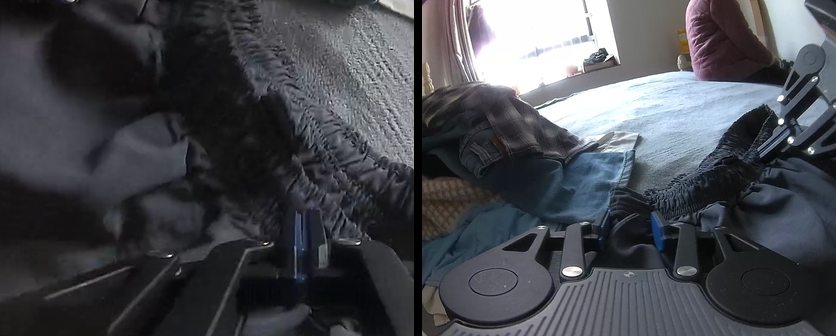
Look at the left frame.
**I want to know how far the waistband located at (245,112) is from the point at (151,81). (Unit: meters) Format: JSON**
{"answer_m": 0.042}

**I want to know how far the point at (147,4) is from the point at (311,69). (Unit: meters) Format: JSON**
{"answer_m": 0.091}

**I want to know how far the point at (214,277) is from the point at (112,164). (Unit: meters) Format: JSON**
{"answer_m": 0.088}

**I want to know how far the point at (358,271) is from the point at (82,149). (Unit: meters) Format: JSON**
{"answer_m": 0.112}

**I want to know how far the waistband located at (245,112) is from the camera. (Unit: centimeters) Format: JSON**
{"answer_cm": 16.9}

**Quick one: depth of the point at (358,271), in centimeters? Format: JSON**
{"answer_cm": 9.0}

